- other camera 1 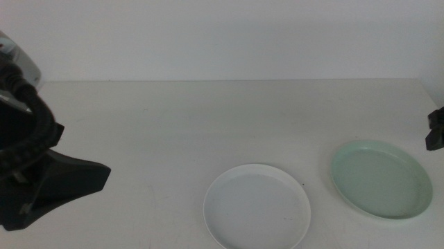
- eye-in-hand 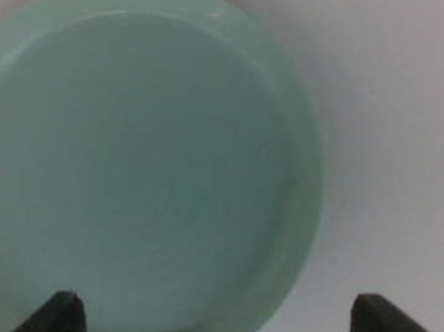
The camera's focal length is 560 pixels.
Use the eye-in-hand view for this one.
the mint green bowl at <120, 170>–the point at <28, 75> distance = 6.7 cm
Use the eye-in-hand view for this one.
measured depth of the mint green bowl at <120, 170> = 27.3 cm
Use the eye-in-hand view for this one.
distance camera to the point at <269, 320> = 26.6 cm
